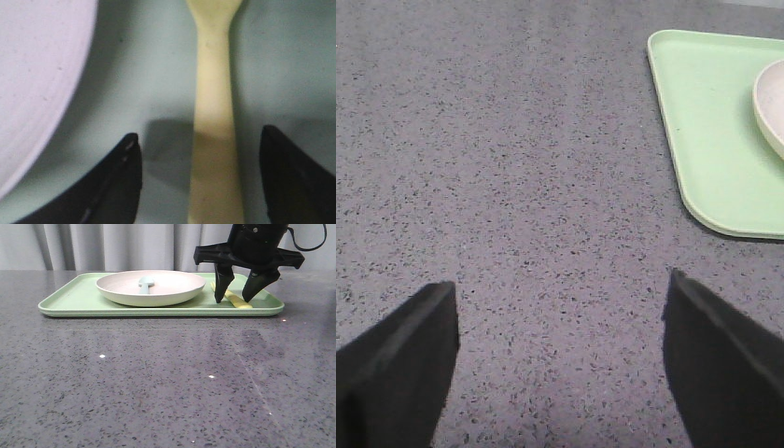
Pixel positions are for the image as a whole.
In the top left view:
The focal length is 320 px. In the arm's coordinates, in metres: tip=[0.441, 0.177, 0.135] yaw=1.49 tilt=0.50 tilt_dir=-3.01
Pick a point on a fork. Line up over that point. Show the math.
Fork: at (215, 79)
Going straight down, the gripper lands at: (207, 151)
Gap right in the picture ≈ 0.004 m
Gap up in the picture ≈ 0.027 m
Picture right, in the arm's axes = (cos(yaw), sin(yaw)) = (cos(1.49), sin(1.49)) = (0.081, 0.997)
Picture up, in the arm's axes = (-sin(yaw), cos(yaw)) = (-0.997, 0.081)
Move = gap right · picture right + gap up · picture up = 0.004 · (0.081, 0.997) + 0.027 · (-0.997, 0.081) = (-0.027, 0.006) m
Target = tip + move = (0.441, 0.177) + (-0.027, 0.006) = (0.414, 0.183) m
Length of the move = √((-0.027)² + 0.006²) = 0.028 m
Already lined up (within 0.02 m)? 0.028 ≥ 0.02, so no
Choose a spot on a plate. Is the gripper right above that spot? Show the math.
Plate: at (35, 39)
Going straight down, the gripper lands at: (207, 151)
Gap right in the picture ≈ -0.072 m
Gap up in the picture ≈ 0.047 m
Picture right, in the arm's axes = (cos(yaw), sin(yaw)) = (cos(1.49), sin(1.49)) = (0.081, 0.997)
Picture up, in the arm's axes = (-sin(yaw), cos(yaw)) = (-0.997, 0.081)
Move = gap right · picture right + gap up · picture up = -0.072 · (0.081, 0.997) + 0.047 · (-0.997, 0.081) = (-0.053, -0.068) m
Target = tip + move = (0.441, 0.177) + (-0.053, -0.068) = (0.388, 0.109) m
Length of the move = √((-0.053)² + (-0.068)²) = 0.086 m
Lined up (within 0.02 m)? 0.086 ≥ 0.02, so no
